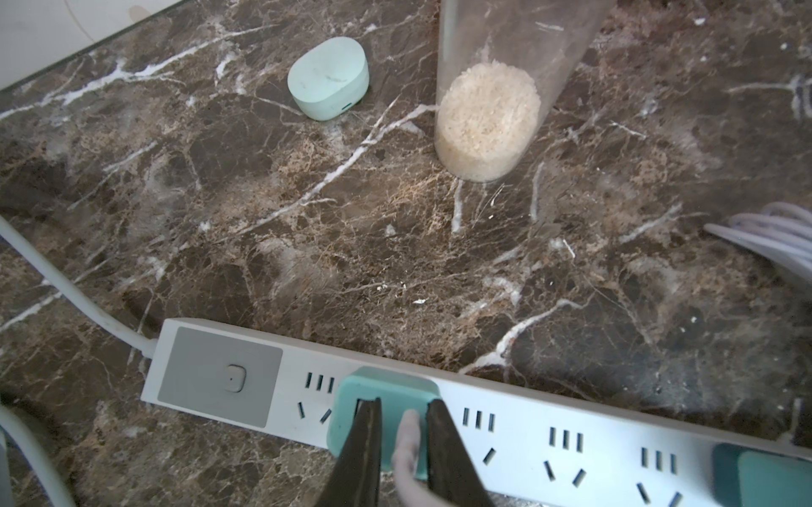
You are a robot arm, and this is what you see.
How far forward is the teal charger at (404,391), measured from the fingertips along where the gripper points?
0.3 in
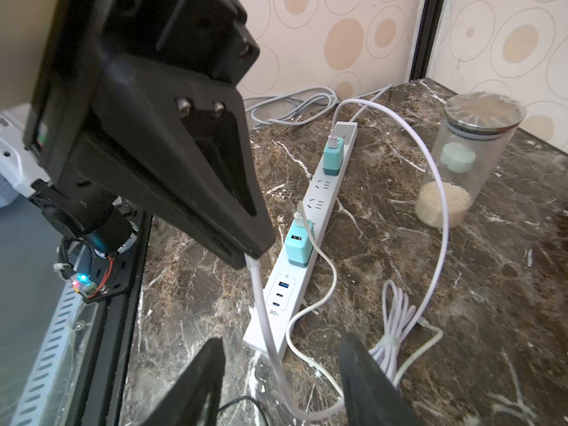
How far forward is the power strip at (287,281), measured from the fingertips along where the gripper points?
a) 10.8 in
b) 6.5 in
b
